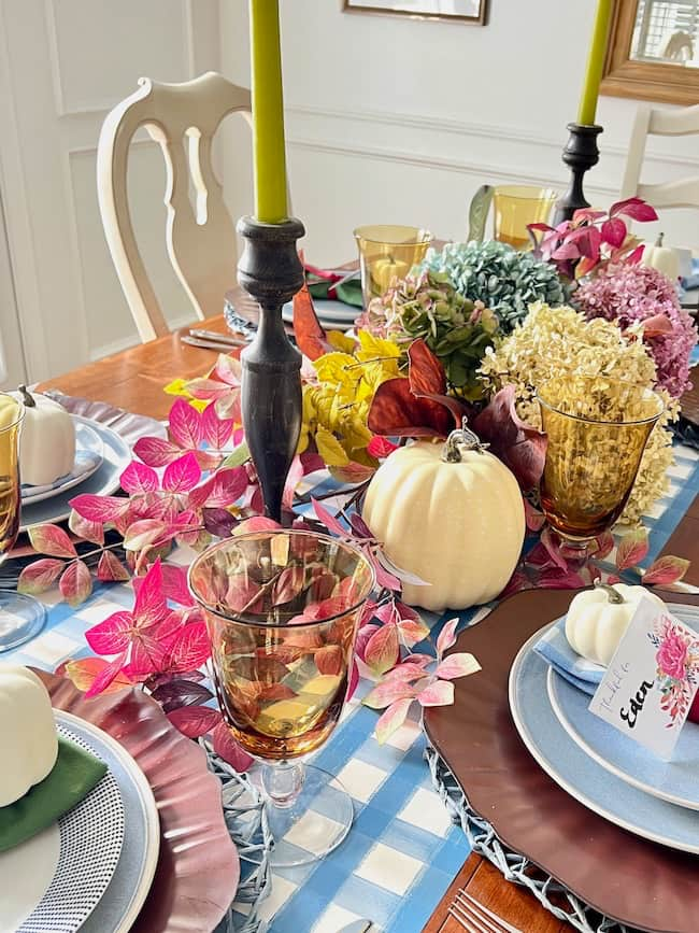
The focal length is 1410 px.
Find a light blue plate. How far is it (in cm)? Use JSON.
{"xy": [88, 485], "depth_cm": 104.4}
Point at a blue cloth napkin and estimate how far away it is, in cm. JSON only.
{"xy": [568, 659], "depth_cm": 84.7}
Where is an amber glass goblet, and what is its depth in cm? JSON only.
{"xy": [286, 669], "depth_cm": 74.9}
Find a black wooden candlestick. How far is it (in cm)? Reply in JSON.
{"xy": [272, 353], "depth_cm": 91.7}
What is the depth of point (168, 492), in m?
0.95
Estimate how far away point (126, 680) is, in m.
0.82
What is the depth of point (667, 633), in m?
0.81
